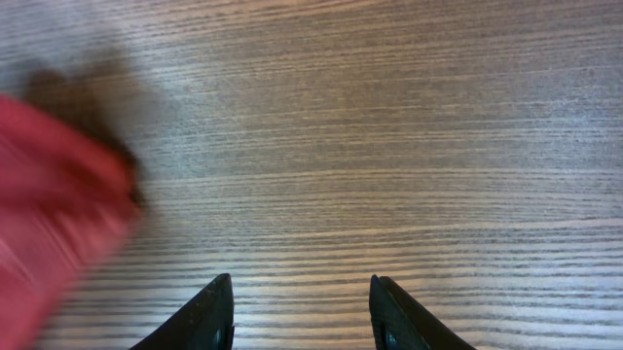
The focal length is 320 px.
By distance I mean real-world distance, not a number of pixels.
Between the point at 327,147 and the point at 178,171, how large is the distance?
0.293 feet

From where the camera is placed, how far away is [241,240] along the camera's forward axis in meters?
0.187

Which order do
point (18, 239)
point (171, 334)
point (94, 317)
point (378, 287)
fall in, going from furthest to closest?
point (94, 317) → point (18, 239) → point (378, 287) → point (171, 334)

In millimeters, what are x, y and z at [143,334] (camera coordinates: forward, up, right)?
(204, -105, -108)

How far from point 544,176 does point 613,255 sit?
0.177 ft

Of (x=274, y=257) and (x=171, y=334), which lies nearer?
(x=171, y=334)

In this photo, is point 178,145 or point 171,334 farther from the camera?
point 178,145

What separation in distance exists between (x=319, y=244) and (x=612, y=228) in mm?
151

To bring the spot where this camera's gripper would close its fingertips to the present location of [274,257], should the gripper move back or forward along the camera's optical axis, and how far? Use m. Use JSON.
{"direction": "forward", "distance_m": 0.091}

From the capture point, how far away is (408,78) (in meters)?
0.164

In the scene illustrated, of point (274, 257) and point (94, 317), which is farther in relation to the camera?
point (94, 317)

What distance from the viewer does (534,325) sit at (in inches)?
6.73

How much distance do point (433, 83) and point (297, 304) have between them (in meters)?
0.146

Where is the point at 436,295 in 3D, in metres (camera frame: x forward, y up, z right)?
(0.176, -0.068, 0.072)

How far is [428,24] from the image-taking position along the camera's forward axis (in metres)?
0.160

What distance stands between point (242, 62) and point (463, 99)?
0.119 metres

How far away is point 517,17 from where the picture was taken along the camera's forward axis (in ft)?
0.506

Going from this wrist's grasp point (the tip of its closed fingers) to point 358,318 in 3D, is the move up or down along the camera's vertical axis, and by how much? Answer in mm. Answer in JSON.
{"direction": "down", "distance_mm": 49}

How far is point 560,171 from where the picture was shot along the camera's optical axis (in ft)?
0.524

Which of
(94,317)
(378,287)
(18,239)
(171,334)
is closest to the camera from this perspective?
(171,334)

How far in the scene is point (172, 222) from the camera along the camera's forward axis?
19.1 centimetres

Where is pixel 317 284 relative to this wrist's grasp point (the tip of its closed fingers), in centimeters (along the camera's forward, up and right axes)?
(8.9, -3.0, 0.6)

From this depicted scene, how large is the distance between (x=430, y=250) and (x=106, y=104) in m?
0.206

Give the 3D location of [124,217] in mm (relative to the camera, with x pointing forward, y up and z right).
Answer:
(186, -26, -109)

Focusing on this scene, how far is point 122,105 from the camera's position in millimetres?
186

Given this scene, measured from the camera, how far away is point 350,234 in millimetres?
178

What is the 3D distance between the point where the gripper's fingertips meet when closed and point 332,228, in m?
0.085
